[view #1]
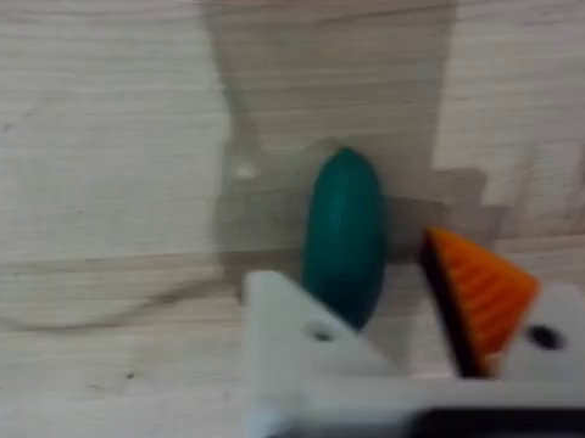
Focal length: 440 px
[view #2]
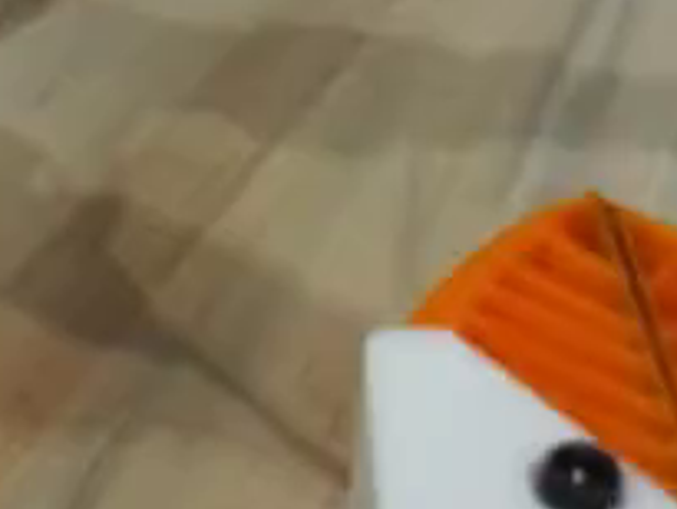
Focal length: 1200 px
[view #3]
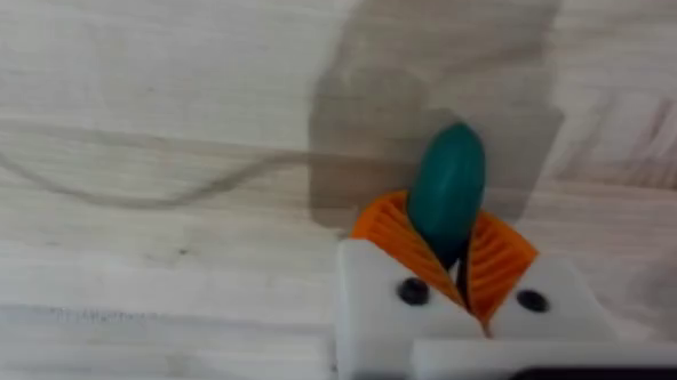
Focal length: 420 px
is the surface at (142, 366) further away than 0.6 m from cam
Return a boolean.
False
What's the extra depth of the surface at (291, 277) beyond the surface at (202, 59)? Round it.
~0.09 m.
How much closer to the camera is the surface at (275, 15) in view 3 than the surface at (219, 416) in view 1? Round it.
0.10 m.
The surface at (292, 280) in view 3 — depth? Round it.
~0.24 m.
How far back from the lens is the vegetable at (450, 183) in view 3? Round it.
~0.18 m.
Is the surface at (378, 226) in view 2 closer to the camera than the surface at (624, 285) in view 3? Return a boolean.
False
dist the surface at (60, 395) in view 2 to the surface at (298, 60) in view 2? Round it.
~0.22 m.
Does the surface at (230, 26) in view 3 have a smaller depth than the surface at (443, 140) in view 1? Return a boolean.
True
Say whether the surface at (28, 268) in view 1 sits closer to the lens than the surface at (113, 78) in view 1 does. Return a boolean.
False
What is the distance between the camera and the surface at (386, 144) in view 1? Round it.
~0.17 m.
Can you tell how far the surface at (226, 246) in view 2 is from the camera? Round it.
~0.43 m.
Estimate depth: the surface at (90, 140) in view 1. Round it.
~0.16 m.
